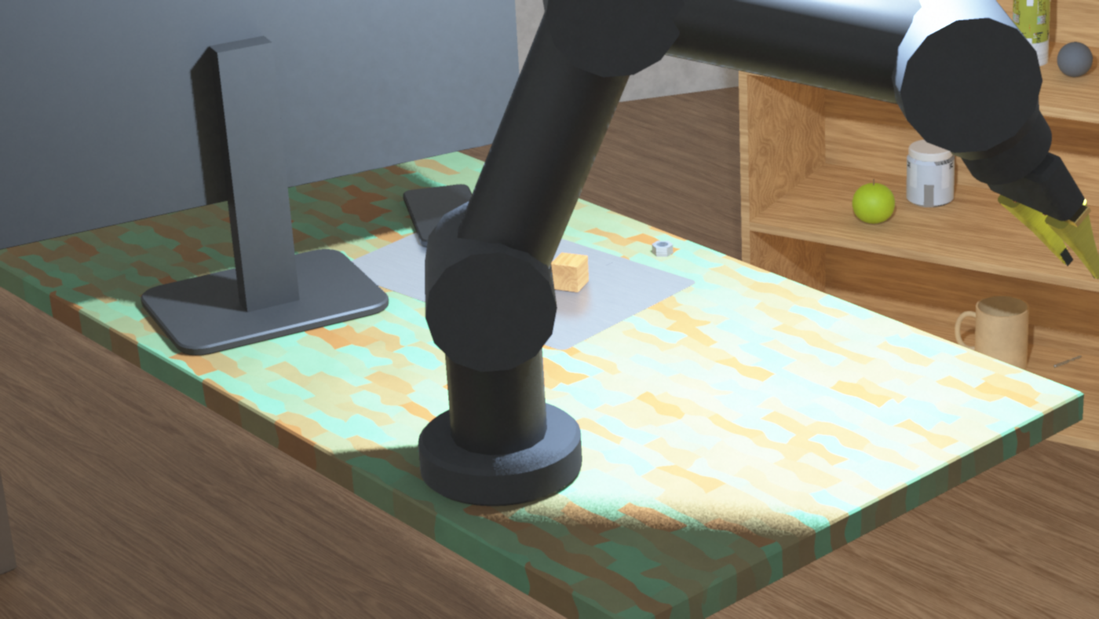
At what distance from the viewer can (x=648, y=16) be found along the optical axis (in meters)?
1.77

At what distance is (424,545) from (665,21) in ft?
6.48

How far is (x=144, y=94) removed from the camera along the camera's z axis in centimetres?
219.6

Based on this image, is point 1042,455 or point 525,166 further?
point 1042,455

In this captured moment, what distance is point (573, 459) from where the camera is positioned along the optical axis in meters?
1.96

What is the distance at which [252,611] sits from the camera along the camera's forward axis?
348.7 cm

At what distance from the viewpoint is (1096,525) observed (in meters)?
3.59

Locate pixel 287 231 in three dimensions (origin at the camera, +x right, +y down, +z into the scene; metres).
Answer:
(-0.259, -0.077, 2.285)

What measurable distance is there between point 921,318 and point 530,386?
7.942ft

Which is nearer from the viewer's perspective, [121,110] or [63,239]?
[121,110]

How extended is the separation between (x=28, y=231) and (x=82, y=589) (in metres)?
1.49

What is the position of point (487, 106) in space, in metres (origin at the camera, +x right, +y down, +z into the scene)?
(-0.063, -0.207, 2.363)

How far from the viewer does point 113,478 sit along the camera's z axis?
3.90m

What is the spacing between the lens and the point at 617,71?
1791 millimetres

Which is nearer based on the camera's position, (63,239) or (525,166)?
(525,166)

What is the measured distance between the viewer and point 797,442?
2010 millimetres

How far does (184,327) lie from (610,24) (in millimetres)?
683
